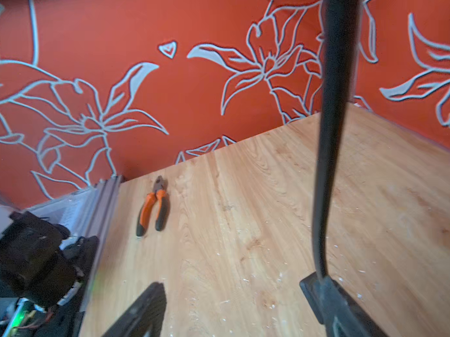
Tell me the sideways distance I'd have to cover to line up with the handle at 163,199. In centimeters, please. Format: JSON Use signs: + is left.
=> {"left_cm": 18.8}
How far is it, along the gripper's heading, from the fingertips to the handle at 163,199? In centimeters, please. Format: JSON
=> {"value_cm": 35.2}
